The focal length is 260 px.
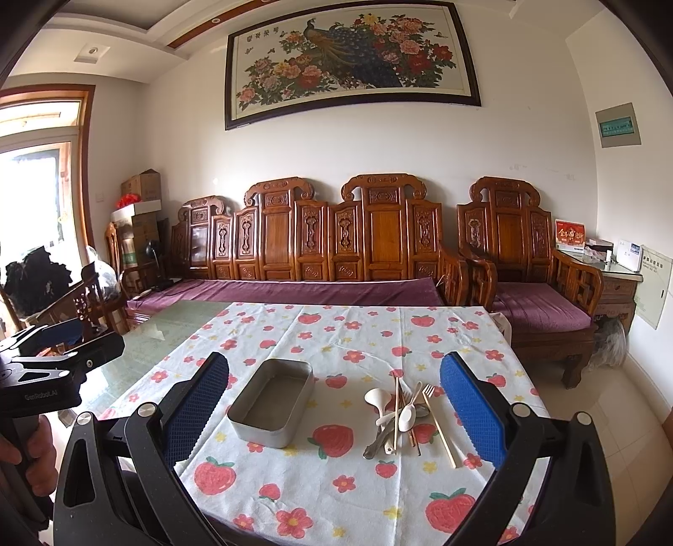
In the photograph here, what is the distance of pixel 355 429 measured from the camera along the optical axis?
1.391 feet

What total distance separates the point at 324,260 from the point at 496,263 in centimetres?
107.4

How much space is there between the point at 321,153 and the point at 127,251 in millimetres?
1716

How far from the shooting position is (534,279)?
127.3 cm

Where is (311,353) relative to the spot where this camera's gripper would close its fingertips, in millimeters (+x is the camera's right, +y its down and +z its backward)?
(-63, 151, -547)

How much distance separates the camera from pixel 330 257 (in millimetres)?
1590

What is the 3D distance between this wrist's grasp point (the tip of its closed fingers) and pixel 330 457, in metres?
0.349

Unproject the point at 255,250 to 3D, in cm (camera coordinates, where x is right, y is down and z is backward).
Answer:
(-54.9, -22.4, -171.2)

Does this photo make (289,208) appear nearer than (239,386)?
No

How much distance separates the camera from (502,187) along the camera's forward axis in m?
1.275

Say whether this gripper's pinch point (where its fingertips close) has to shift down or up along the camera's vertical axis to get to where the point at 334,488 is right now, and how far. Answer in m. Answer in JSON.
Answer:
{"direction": "down", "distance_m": 0.278}

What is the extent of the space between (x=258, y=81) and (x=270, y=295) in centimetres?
154.7

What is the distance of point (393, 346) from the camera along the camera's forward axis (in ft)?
2.227

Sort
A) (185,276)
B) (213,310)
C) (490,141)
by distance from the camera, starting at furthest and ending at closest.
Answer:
(185,276)
(490,141)
(213,310)

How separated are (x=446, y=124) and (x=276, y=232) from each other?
131.3 centimetres

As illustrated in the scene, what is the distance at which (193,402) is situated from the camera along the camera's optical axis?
7.8 centimetres

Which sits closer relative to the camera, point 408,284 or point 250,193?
point 408,284

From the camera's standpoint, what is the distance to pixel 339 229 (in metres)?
1.566

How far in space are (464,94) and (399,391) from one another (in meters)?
1.705

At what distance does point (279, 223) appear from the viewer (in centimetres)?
165.2

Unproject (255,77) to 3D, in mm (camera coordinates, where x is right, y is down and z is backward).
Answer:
(-584, -1510, -1388)

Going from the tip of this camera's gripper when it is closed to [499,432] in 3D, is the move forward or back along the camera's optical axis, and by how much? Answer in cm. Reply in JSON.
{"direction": "back", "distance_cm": 6.9}

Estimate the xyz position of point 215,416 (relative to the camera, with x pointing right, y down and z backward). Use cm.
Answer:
(-25.0, 27.9, -45.2)

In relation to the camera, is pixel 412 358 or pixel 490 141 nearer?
pixel 412 358

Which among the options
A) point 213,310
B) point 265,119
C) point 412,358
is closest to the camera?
point 412,358

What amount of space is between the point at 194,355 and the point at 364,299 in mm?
824

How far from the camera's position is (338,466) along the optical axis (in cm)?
34.5
